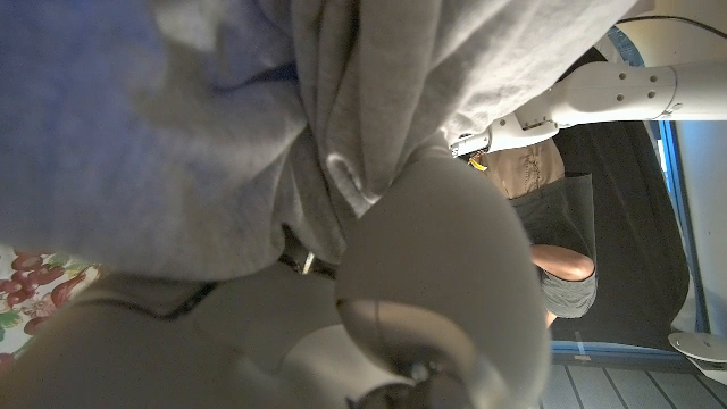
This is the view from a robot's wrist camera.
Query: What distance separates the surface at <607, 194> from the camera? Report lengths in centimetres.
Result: In camera coordinates, the surface at <607, 194> has a depth of 139 cm.
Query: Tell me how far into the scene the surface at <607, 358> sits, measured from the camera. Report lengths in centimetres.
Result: Relative to the camera, the surface at <607, 358> sits at a depth of 168 cm.
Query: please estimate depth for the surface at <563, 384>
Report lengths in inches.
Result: The distance between the lens and the surface at <563, 384> is 65 in.
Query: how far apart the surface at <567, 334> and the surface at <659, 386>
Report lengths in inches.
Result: Straight-line distance, the surface at <567, 334> to the surface at <659, 386>: 18 in.
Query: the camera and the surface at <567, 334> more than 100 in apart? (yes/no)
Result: No
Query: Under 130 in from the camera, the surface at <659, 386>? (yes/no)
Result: Yes
